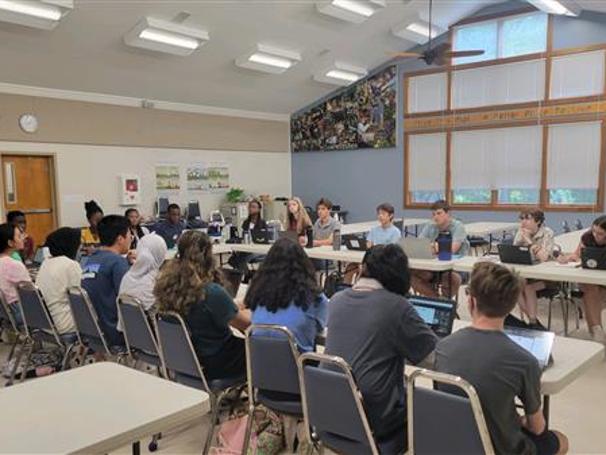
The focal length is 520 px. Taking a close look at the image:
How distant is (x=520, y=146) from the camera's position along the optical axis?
33.0 feet

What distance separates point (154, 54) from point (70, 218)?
10.6ft

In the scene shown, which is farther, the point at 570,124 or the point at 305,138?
the point at 305,138

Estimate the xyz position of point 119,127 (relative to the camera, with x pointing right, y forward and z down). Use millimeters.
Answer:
(-3456, 9872, -1880)

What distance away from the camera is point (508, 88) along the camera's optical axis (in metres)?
10.1

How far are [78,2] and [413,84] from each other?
6939 millimetres

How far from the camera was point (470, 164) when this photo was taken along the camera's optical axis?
420 inches

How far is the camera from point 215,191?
11674 millimetres

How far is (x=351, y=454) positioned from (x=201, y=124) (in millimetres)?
10024

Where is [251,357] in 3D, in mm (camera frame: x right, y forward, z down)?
(-240, 2455, 607)

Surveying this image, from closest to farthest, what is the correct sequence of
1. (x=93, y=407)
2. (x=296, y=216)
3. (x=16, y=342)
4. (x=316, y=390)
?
(x=93, y=407), (x=316, y=390), (x=16, y=342), (x=296, y=216)

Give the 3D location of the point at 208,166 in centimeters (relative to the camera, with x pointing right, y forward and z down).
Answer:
(-208, 1152, -133)

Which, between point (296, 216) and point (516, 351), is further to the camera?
point (296, 216)

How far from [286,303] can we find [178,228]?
503cm

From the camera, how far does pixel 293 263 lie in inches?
104

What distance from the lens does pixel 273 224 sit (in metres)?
7.43

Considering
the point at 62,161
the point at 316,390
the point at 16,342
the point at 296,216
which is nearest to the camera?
the point at 316,390

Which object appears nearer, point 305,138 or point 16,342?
point 16,342

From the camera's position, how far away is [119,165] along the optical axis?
32.5 feet

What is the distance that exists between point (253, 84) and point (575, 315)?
7624mm

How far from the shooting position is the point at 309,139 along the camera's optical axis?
1296cm

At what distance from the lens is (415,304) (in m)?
2.54

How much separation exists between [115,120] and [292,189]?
4.99 metres
